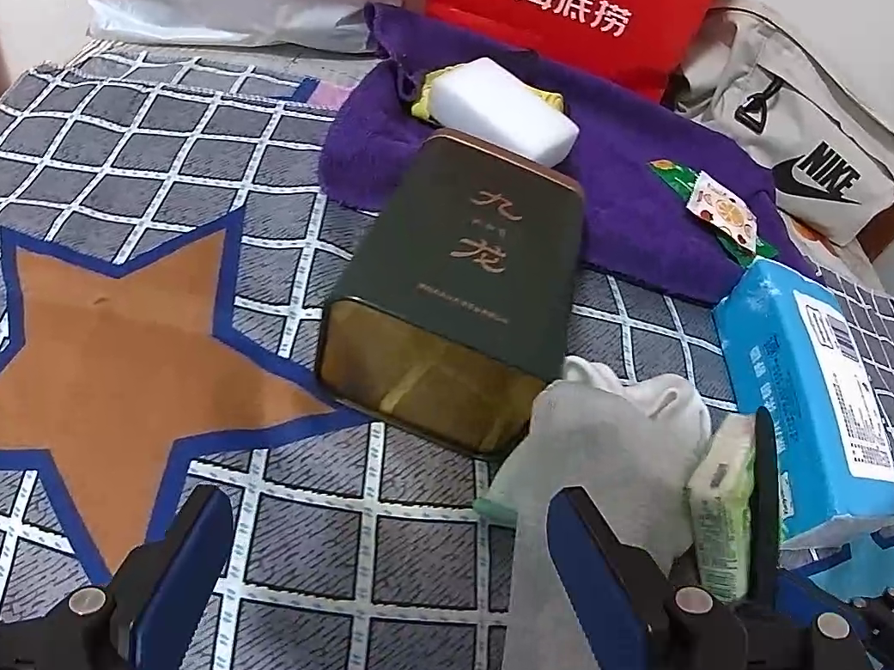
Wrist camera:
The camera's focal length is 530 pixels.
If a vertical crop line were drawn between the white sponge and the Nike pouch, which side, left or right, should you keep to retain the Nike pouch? Right
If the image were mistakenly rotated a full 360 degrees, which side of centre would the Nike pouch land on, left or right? Right
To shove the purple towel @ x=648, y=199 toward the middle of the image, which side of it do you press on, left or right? Right
